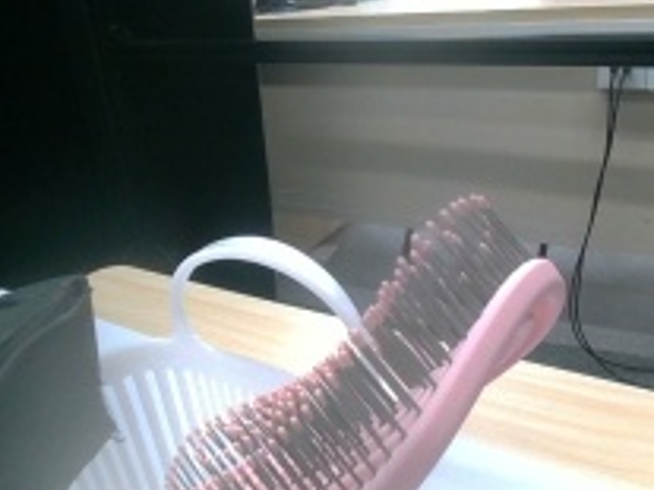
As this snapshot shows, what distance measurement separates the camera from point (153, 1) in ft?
4.402

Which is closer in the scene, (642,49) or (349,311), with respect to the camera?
(349,311)

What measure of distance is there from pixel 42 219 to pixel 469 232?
5.115 ft

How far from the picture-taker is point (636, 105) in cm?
123.6

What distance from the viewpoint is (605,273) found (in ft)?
4.861

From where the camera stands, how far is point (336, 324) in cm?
48.2

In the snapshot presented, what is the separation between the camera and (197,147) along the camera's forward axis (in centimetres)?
140.2

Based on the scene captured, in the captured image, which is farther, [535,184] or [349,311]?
[535,184]

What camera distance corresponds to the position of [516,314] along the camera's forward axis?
12.5cm

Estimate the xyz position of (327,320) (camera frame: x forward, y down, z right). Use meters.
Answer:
(0.491, 0.054, 0.001)

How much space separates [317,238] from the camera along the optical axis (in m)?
2.194

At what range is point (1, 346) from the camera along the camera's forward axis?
6.8 cm

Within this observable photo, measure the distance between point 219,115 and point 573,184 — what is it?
0.717 m

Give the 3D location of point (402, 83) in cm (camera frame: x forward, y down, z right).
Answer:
(149.7, -35.2, 16.8)

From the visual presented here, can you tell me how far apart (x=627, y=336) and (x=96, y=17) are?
1328mm

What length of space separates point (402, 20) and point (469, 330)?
4.487 feet

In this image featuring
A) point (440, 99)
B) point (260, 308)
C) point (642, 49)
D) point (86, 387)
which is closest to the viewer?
point (86, 387)

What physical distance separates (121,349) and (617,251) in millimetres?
1299

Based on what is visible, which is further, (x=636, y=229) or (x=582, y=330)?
(x=582, y=330)

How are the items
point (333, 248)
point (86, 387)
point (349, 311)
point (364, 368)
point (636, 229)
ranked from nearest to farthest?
point (86, 387), point (364, 368), point (349, 311), point (636, 229), point (333, 248)

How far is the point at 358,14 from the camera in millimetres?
1463

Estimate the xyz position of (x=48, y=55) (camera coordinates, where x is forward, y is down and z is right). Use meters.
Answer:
(1.510, -0.408, -0.595)

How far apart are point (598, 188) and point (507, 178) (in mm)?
192
